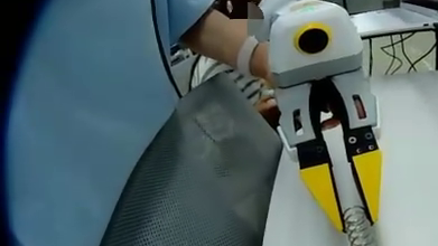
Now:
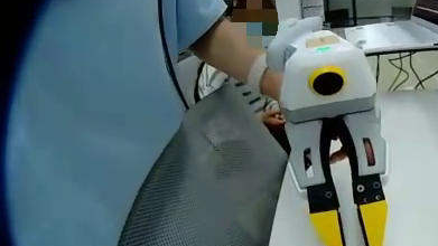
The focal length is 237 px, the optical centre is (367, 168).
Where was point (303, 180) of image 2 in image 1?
[292, 139]
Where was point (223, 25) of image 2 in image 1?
[212, 15]
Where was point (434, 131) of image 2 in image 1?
[429, 108]
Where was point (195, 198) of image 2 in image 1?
[188, 182]
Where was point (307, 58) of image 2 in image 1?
[291, 18]
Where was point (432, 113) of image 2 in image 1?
[427, 92]
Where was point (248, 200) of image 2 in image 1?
[243, 185]
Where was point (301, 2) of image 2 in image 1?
hidden
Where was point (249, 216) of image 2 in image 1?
[244, 201]
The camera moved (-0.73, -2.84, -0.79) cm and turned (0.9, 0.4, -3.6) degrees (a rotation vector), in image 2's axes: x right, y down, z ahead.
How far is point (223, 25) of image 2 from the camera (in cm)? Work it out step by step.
Same point in image 1: (212, 15)
Lens distortion: too large to triangulate
Estimated depth ≈ 24.4 cm
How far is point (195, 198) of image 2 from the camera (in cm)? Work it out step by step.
Same point in image 1: (188, 182)
Lens distortion: too large to triangulate
Estimated depth ≈ 22.5 cm
